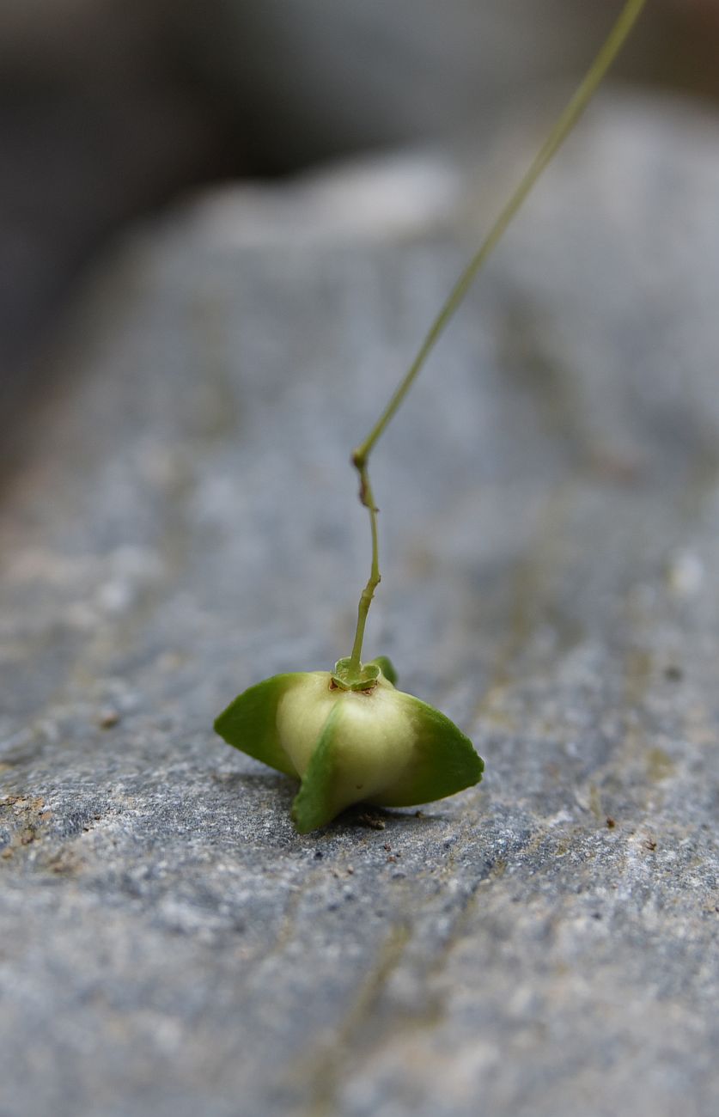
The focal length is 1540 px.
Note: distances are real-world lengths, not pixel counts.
1. Distance from the spot at pixel (x=213, y=872) to the spot at pixel (x=251, y=729)?
0.6 inches
2. What's the distance from my viewpoint to the green seed capsule?
1. 7.0 inches
2. 3.3 inches
3. 4.8 inches
4. 2.3 inches
3
3. Which has the larger depth value, the spot at pixel (x=251, y=729) or the spot at pixel (x=57, y=689)?
1. the spot at pixel (x=57, y=689)
2. the spot at pixel (x=251, y=729)
1
